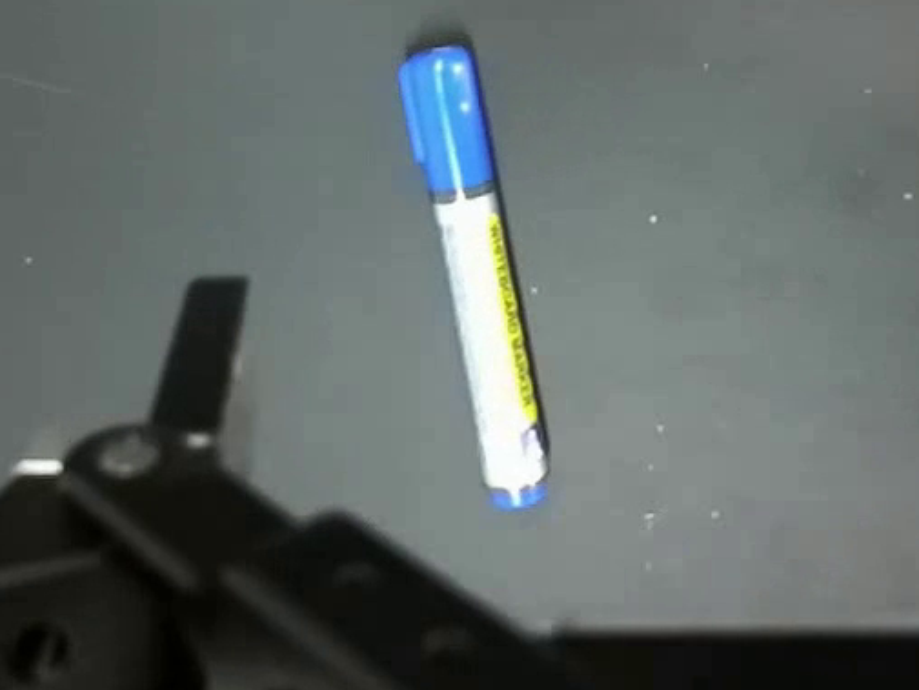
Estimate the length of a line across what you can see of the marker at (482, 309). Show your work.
True span ≈ 13.3 cm
Endpoints: (432, 47), (521, 507)
Span in the image = sqrt((521 - 432)^2 + (507 - 47)^2) = 469 px
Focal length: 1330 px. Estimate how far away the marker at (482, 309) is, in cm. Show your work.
Depth = focal length * true span / span in the image = 1330 * 13.3 / 469 = 37.7 cm
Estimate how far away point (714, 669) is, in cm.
9.2
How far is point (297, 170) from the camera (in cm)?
37.7
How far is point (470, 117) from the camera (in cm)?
35.2
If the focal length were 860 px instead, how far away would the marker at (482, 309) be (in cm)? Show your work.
Depth = focal length * true span / span in the image = 860 * 13.3 / 469 = 24.4 cm
